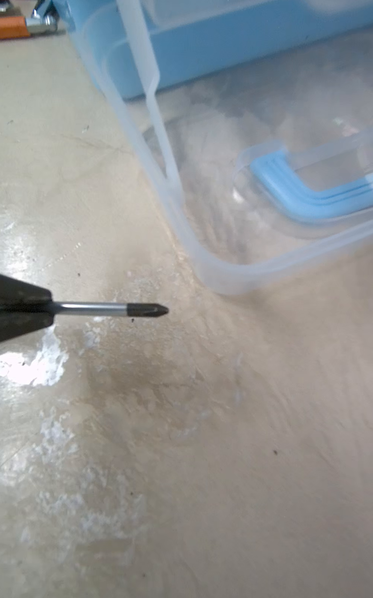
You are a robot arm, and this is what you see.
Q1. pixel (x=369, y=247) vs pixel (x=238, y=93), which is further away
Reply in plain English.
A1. Out of pixel (x=369, y=247) and pixel (x=238, y=93), the one further from the camera is pixel (x=238, y=93).

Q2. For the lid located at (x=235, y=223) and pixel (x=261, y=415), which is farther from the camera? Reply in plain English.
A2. Out of the lid located at (x=235, y=223) and pixel (x=261, y=415), the one further from the camera is the lid located at (x=235, y=223).

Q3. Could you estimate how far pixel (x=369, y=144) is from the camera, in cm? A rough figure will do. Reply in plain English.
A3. Pixel (x=369, y=144) has a depth from the camera of 18cm.

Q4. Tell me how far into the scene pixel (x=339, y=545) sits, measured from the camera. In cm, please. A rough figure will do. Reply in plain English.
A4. In camera coordinates, pixel (x=339, y=545) has a depth of 11cm.

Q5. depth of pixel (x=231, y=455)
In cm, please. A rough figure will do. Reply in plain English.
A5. Looking through the camera, pixel (x=231, y=455) is about 12cm away.

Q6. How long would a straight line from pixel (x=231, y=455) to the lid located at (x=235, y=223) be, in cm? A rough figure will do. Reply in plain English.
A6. The vector from pixel (x=231, y=455) to the lid located at (x=235, y=223) has a length of 13cm.

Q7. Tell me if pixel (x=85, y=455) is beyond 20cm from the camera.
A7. no

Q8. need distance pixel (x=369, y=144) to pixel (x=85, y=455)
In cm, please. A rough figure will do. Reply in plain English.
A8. The estimated distance from pixel (x=85, y=455) to pixel (x=369, y=144) is 25cm.

